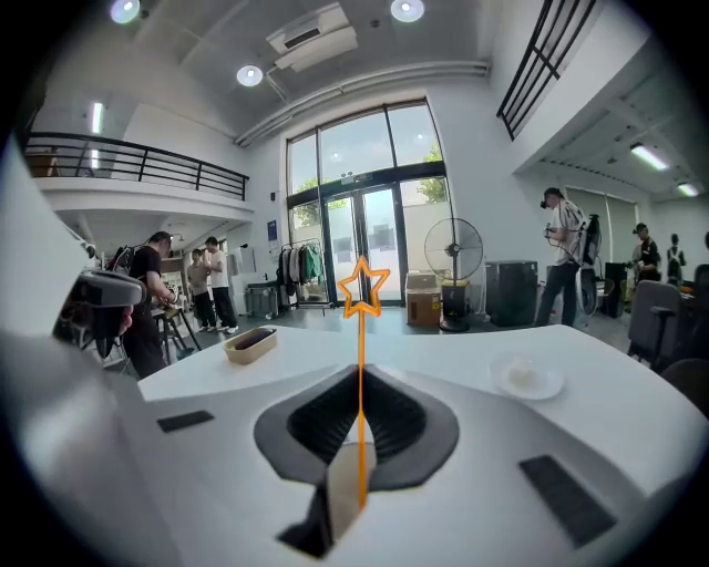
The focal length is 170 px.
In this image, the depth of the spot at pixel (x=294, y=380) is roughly 1 foot.
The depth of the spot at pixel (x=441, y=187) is 9 feet.
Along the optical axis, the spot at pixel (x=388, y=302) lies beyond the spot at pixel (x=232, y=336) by 3 feet.
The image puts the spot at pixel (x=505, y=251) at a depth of 8 feet.
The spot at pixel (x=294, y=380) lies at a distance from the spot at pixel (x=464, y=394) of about 1 foot.
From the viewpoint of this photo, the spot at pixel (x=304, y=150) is 12 feet away.
